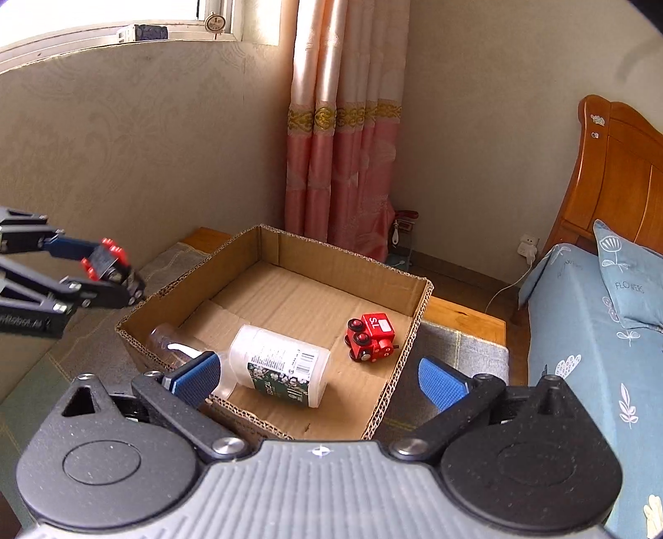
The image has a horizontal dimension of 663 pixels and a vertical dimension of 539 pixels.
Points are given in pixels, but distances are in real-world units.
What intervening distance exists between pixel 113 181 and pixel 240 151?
30.6cm

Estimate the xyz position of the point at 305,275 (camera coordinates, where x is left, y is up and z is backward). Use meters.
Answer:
(0.037, -0.008, -0.438)

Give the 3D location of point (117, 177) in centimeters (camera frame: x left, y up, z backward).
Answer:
(30.2, 13.6, -35.1)

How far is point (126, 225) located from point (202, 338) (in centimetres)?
23.4

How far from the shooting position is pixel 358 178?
0.881 m

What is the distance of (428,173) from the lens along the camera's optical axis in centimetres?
123.8

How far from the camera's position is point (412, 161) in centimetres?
123.7

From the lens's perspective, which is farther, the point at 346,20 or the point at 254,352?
the point at 346,20

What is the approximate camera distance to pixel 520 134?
3.208 ft

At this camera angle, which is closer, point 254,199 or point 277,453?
point 277,453

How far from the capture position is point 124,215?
1.258 ft

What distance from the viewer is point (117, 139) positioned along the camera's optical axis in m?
0.326

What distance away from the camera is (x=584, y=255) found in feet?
2.819

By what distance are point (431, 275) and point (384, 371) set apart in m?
1.174

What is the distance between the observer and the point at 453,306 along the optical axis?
0.435 m

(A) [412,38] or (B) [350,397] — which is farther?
(A) [412,38]

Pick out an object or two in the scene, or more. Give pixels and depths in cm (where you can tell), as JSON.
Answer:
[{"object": "white bottle", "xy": [279, 365], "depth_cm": 23.7}, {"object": "red toy train", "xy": [371, 338], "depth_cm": 31.9}, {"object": "cardboard box", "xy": [410, 332]}]

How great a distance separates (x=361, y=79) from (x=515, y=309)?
1.094m
